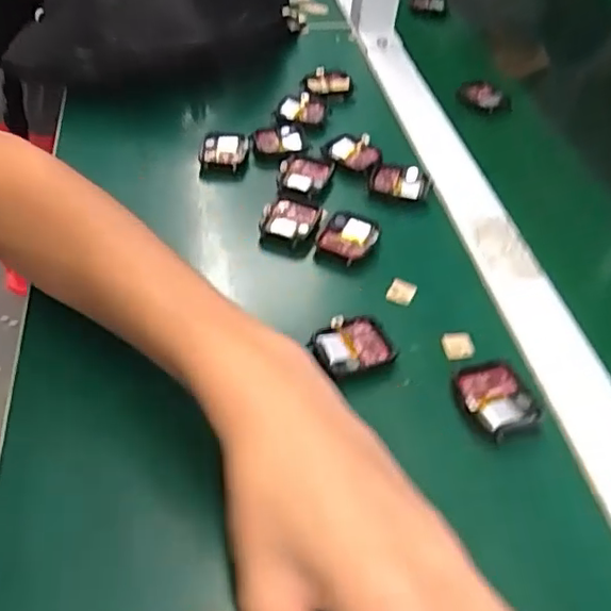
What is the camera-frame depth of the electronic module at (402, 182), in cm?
48.2
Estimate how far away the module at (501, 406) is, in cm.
34.6
